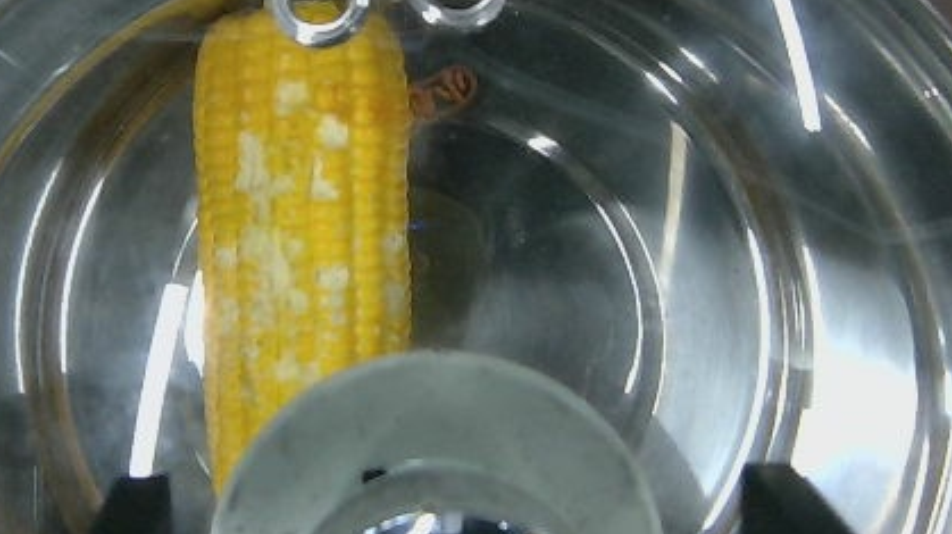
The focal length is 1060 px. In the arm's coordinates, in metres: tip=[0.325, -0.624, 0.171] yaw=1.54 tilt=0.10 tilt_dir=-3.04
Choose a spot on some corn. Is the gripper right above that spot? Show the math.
Corn: at (301, 126)
Going straight down, the gripper lands at: (450, 500)
Error right in the picture ≈ -0.027 m
Error up in the picture ≈ 0.056 m
Picture right, in the arm's axes = (cos(yaw), sin(yaw)) = (cos(1.54), sin(1.54)) = (0.031, 1.000)
Picture up, in the arm's axes = (-sin(yaw), cos(yaw)) = (-1.000, 0.031)
Move = error right × picture right + error up × picture up = -0.027 × (0.031, 1.000) + 0.056 × (-1.000, 0.031) = (-0.057, -0.025) m
Goal = tip + move = (0.325, -0.624) + (-0.057, -0.025) = (0.268, -0.649) m
Length of the move = √((-0.057)² + (-0.025)²) = 0.062 m
Lined up (within 0.02 m)? 0.062 ≥ 0.02, so no
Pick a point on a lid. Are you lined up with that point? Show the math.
Lid: at (723, 189)
Going straight down, the gripper lands at: (450, 500)
Error right in the picture ≈ 0.074 m
Error up in the picture ≈ 0.038 m
Picture right, in the arm's axes = (cos(yaw), sin(yaw)) = (cos(1.54), sin(1.54)) = (0.031, 1.000)
Picture up, in the arm's axes = (-sin(yaw), cos(yaw)) = (-1.000, 0.031)
Move = error right × picture right + error up × picture up = 0.074 × (0.031, 1.000) + 0.038 × (-1.000, 0.031) = (-0.036, 0.075) m
Goal = tip + move = (0.325, -0.624) + (-0.036, 0.075) = (0.289, -0.549) m
Length of the move = √((-0.036)² + 0.075²) = 0.083 m
Lined up (within 0.02 m)? 0.083 ≥ 0.02, so no
